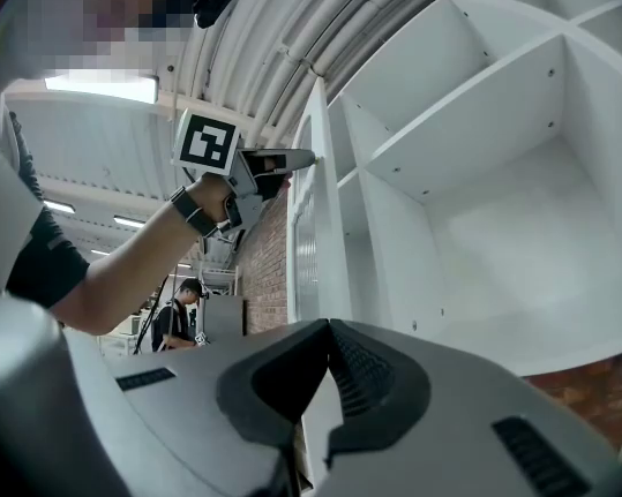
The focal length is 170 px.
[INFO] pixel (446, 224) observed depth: 33.3 cm.
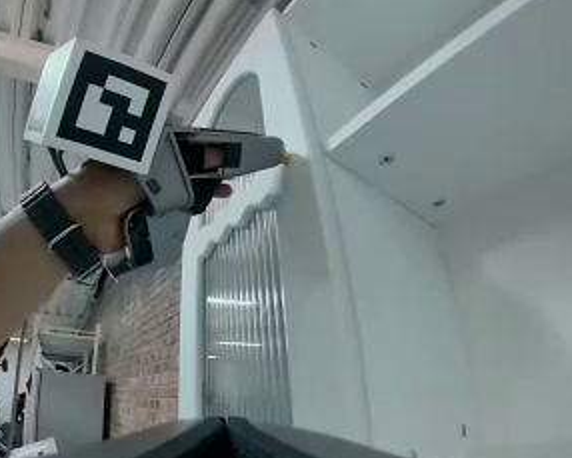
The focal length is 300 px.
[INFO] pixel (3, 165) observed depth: 162.9 cm.
